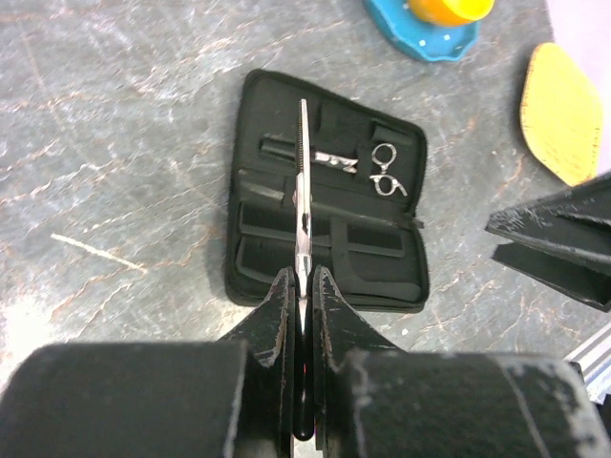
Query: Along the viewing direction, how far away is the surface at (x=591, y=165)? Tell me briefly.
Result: I'd say 60.1 centimeters.
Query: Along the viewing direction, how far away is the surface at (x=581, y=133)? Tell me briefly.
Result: I'd say 60.9 centimeters.
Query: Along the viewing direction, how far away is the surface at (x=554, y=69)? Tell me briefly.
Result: I'd say 57.9 centimeters.
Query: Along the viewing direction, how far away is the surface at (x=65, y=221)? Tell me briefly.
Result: I'd say 26.9 centimeters.
